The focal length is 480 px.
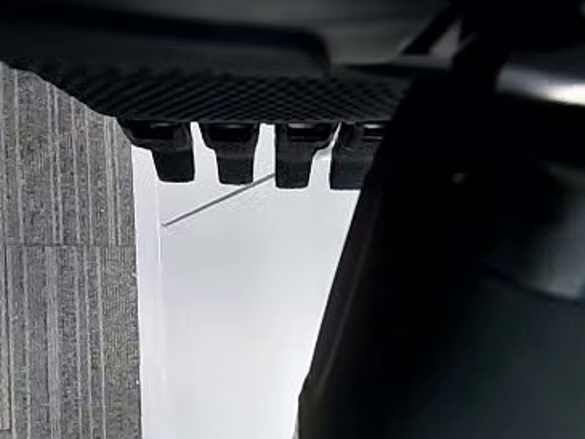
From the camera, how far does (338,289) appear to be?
5.2cm

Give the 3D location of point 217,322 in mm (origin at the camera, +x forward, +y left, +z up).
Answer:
(425, 67, -94)

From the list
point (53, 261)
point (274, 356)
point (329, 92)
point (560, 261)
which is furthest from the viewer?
point (53, 261)

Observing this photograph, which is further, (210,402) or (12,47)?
(210,402)

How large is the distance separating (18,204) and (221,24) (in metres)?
0.602

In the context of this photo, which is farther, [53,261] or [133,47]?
[53,261]

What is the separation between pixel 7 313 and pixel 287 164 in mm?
528

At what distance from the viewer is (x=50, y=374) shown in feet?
1.793

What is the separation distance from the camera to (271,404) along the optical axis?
0.347m

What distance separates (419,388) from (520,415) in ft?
0.033

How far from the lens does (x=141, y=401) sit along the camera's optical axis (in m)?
0.594

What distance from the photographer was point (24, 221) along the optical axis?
559 millimetres

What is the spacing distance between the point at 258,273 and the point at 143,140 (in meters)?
0.256

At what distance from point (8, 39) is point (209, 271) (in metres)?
0.401

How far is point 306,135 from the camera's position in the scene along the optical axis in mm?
112

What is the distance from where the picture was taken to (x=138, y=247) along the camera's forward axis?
2.022 feet

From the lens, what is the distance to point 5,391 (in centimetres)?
51.9

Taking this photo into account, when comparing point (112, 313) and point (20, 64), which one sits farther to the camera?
point (112, 313)

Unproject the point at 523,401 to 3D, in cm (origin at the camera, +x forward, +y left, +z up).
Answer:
(4.4, -2.1, -1.7)

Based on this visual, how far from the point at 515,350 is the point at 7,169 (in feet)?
2.070

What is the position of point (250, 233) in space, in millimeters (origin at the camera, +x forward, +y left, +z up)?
(377, 32, -11)

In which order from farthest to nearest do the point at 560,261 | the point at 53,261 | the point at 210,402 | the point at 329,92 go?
the point at 53,261
the point at 210,402
the point at 329,92
the point at 560,261

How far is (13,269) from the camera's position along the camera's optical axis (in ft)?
1.785
